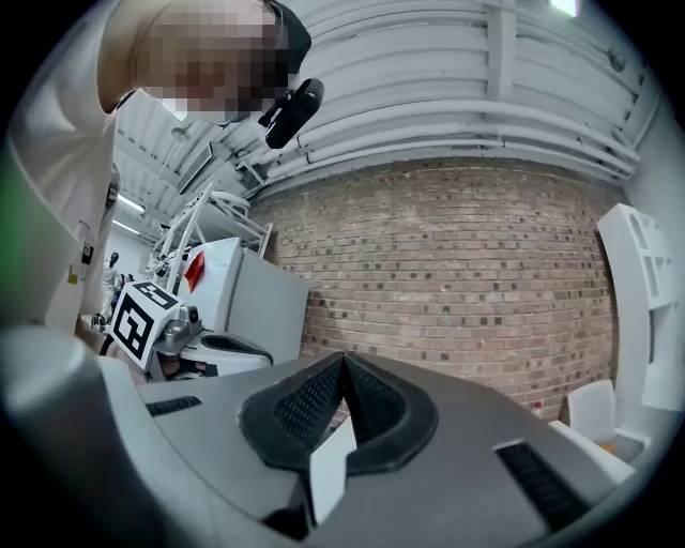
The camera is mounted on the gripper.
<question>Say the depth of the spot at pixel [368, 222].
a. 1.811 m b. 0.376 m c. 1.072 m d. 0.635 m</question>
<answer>c.</answer>
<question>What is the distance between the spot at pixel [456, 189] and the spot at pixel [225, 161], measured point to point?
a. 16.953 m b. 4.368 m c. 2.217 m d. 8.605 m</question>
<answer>c.</answer>
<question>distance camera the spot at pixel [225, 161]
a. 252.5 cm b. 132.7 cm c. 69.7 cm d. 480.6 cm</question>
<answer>b.</answer>
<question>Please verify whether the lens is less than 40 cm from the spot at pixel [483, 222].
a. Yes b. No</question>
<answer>b.</answer>
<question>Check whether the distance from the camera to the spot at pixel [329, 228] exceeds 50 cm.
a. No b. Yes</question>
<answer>b.</answer>
